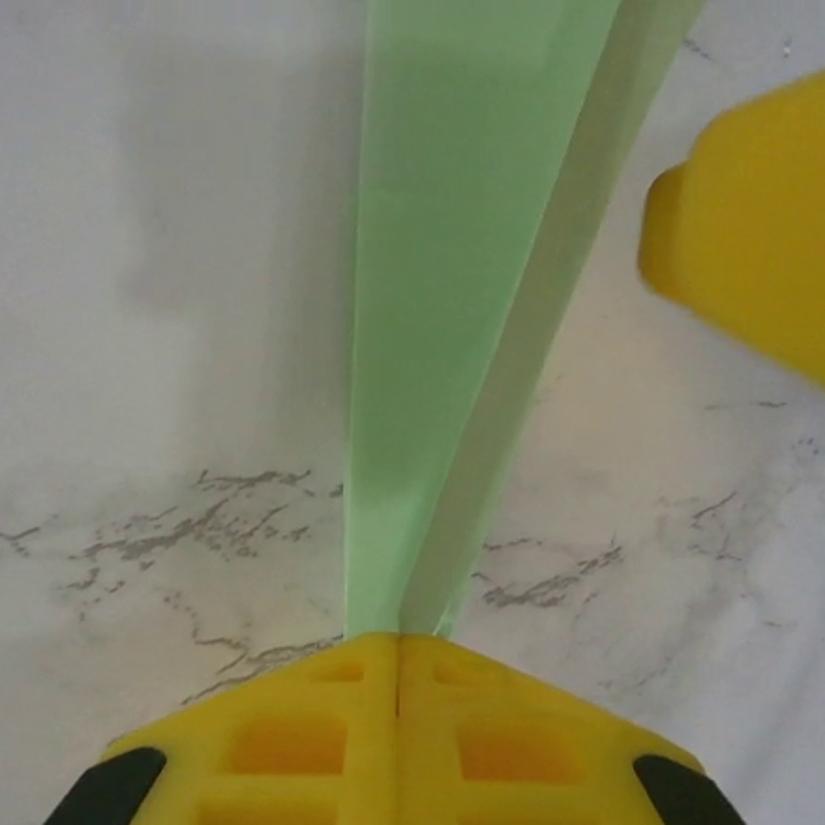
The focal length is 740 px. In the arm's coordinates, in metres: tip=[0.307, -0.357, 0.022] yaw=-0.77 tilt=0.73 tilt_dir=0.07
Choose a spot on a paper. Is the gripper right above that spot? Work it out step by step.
Paper: at (456, 284)
Where the gripper would land: (360, 655)
Error right in the picture ≈ 0.014 m
Error up in the picture ≈ 0.054 m
Picture right, in the arm's axes = (cos(yaw), sin(yaw)) = (cos(-0.77), sin(-0.77)) = (0.718, -0.696)
Picture up, in the arm's axes = (-sin(yaw), cos(yaw)) = (0.696, 0.718)
Move = error right × picture right + error up × picture up = 0.014 × (0.718, -0.696) + 0.054 × (0.696, 0.718) = (0.048, 0.029) m
Target = tip + move = (0.307, -0.357) + (0.048, 0.029) = (0.355, -0.328) m
Length of the move = √(0.048² + 0.029²) = 0.056 m
Lined up (within 0.02 m)? 0.056 ≥ 0.02, so no
